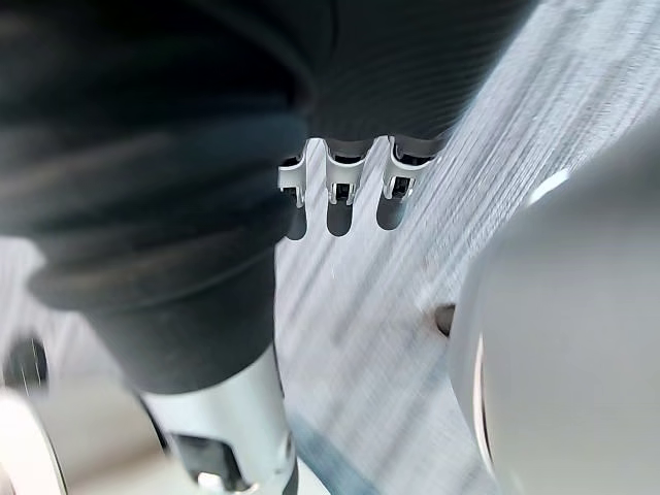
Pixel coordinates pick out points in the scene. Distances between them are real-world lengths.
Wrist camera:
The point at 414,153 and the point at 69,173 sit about 0.106 metres from each other.
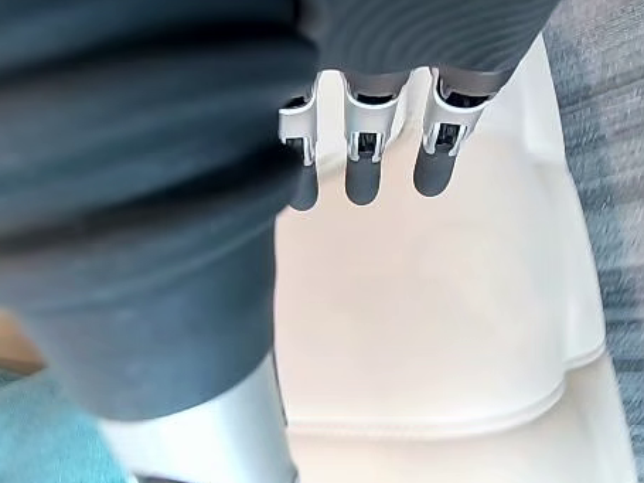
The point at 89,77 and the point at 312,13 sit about 0.032 metres from each other.
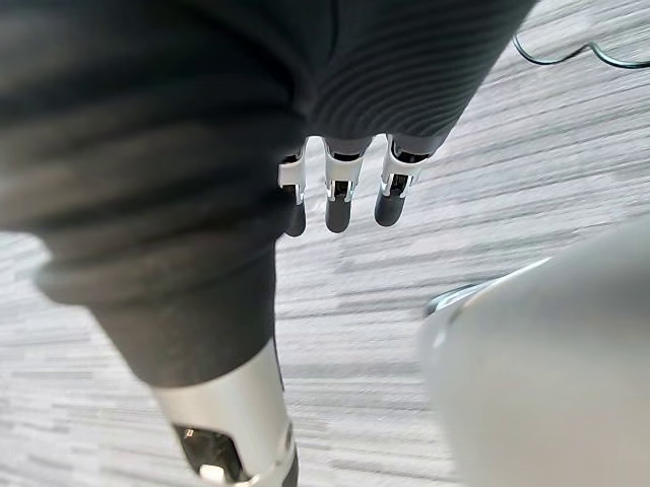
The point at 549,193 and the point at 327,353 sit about 0.518 metres from each other.
